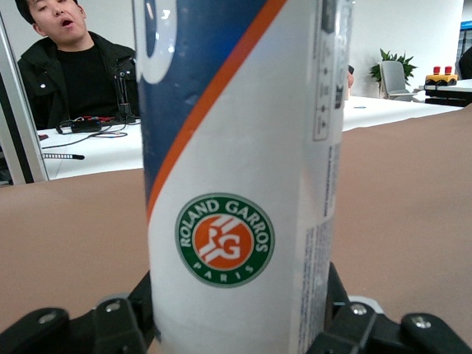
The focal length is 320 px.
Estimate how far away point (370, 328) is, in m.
0.094
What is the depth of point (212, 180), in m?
0.086
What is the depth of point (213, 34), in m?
0.075
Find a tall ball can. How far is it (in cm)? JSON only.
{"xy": [242, 48], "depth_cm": 7.6}
